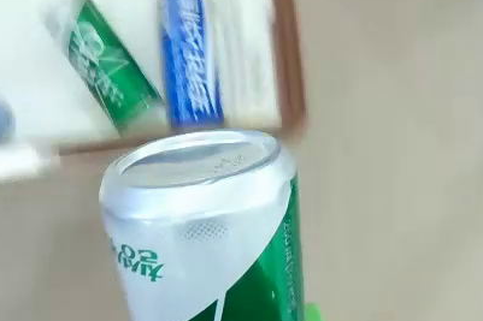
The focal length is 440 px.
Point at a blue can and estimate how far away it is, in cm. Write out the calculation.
Location: (189, 57)
Edge pixels: (161, 59), (210, 53)
Size in the image = √((210 - 161)² + (59 - 53)²) = 49 px
Real size ≈ 4.5 cm
Depth = focal length × real size / size in the image = 440 × 4.5 / 49 = 40.4 cm
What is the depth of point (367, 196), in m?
0.497
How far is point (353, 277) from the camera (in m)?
0.508
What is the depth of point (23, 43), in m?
0.385
